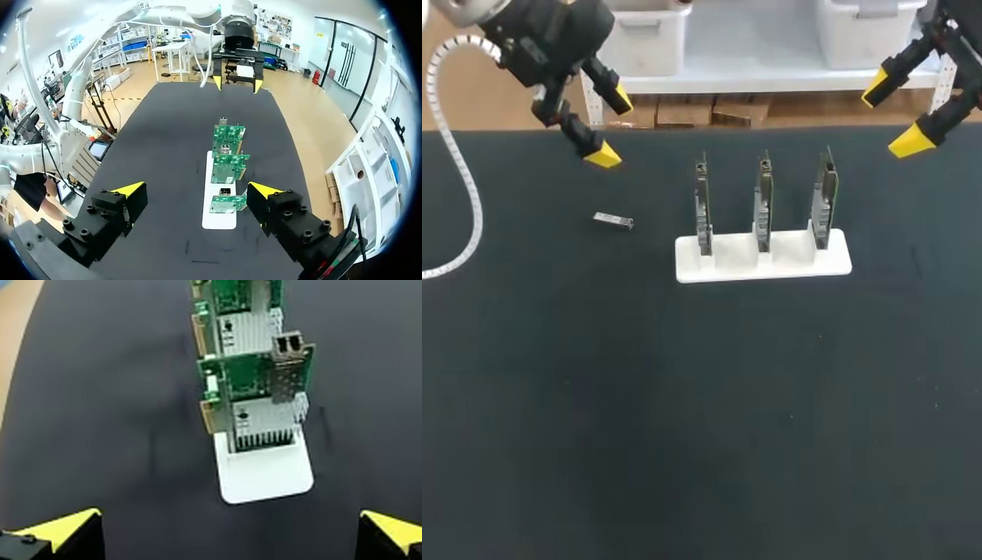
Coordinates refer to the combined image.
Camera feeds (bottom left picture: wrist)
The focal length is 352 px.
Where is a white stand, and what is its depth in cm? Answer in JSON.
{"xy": [262, 467], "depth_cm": 30.2}
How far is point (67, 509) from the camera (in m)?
0.290
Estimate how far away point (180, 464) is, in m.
0.312
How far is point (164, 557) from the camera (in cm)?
26.7
